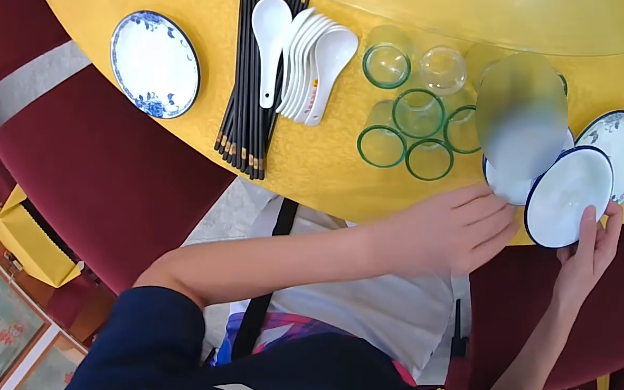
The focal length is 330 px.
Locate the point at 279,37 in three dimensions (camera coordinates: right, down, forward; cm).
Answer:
(-3.1, -16.8, 31.7)

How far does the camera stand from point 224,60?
1.219 feet

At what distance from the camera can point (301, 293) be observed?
0.509 m

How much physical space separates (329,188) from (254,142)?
0.124 meters

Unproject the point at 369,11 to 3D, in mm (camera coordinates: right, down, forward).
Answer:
(65, -183, 290)

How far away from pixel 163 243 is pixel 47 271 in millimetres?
2197

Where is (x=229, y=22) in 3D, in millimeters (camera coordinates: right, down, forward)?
(-93, -203, 334)

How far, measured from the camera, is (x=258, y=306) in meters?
0.494

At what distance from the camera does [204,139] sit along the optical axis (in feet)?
1.518

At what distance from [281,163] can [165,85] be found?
203 millimetres

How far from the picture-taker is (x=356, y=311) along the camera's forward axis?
0.500 m

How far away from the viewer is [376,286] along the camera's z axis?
1.710 ft

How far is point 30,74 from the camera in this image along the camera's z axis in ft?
4.802

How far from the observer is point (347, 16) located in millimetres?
300

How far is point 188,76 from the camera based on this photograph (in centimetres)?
39.6
